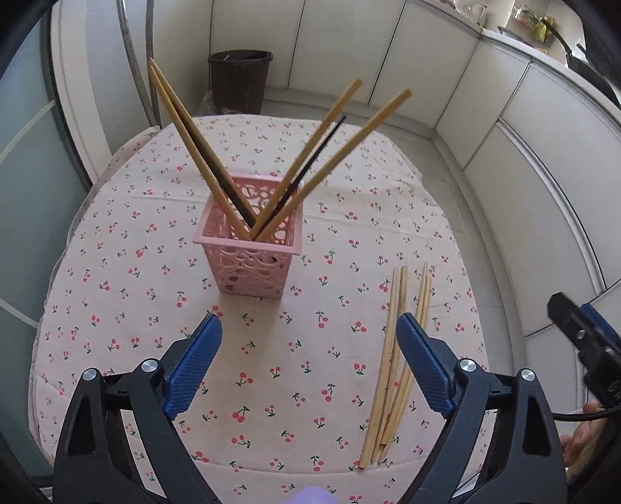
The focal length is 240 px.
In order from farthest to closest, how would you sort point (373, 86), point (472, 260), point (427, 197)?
point (373, 86), point (472, 260), point (427, 197)

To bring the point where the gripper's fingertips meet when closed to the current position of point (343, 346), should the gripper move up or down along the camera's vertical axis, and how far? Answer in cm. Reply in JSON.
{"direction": "down", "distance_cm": 6.1}

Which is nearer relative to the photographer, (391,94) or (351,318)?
(351,318)

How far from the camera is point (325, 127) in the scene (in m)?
0.176

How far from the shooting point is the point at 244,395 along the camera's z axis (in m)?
0.189

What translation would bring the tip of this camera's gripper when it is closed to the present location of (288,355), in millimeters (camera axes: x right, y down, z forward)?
(-21, 65, 88)

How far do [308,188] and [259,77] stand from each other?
83.5 cm

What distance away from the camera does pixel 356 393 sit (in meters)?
0.207

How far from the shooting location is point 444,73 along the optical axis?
771 millimetres

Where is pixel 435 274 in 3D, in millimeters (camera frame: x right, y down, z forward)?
(176, 30, 304)

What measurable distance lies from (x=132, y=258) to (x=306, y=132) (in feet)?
1.198

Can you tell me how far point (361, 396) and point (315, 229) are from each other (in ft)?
0.676

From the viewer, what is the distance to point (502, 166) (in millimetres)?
624

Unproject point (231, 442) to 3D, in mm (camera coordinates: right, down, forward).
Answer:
(-73, 175, 160)

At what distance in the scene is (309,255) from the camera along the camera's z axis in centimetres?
28.4

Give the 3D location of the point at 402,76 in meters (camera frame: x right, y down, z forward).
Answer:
(0.435, -0.834, 0.839)

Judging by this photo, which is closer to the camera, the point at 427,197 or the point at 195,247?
the point at 195,247

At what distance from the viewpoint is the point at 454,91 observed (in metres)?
0.840

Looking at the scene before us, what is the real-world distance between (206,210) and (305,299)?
5.48 inches

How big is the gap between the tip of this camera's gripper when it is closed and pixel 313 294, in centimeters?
12.8

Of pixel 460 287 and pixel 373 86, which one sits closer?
pixel 460 287

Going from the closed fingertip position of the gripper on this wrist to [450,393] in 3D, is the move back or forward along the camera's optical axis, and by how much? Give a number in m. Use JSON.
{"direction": "back", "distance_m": 0.072}

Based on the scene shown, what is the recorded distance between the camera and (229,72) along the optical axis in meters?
0.641

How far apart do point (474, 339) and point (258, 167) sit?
39.9cm

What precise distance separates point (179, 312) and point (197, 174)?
0.685ft

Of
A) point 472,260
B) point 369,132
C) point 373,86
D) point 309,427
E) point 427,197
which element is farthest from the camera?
point 373,86

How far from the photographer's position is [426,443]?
180 millimetres
